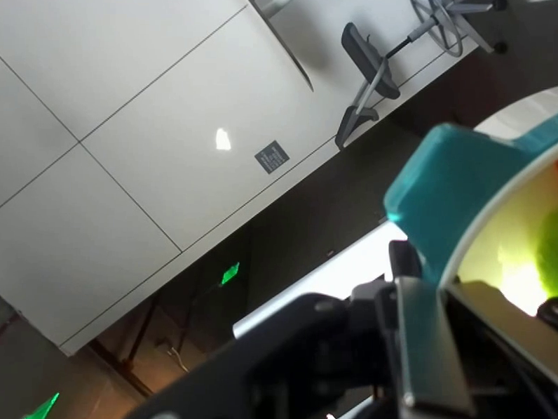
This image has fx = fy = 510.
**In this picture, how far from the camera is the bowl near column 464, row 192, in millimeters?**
121 millimeters.

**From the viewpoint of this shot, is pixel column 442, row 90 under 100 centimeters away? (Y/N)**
N.

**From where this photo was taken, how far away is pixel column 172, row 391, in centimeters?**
8.5 centimeters.

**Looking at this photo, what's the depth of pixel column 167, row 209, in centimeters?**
341.1 centimeters.

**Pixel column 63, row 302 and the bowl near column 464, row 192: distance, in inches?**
149.7 inches.

